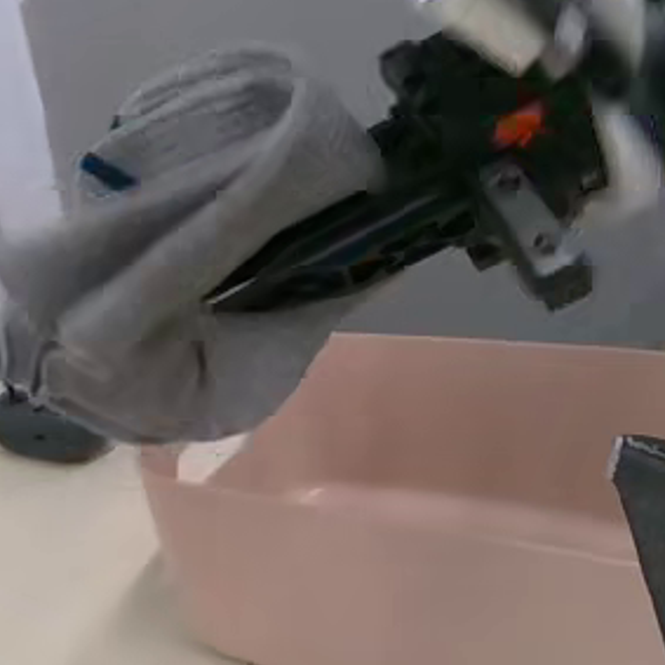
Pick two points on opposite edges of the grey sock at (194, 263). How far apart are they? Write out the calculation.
True span ≈ 10.5 cm
Edge pixels: (61, 411), (340, 102)
Span in pixels = √((340 - 61)² + (411 - 102)²) = 416 px
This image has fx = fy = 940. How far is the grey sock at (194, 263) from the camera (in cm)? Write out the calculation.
Distance = focal length × true span / span in pixels = 940 × 10.5 / 416 = 23.7 cm
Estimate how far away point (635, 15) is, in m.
0.195
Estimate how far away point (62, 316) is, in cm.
22.5
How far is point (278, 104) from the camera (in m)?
0.216
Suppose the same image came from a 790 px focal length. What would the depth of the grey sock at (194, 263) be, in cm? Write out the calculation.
Distance = focal length × true span / span in pixels = 790 × 10.5 / 416 = 19.9 cm
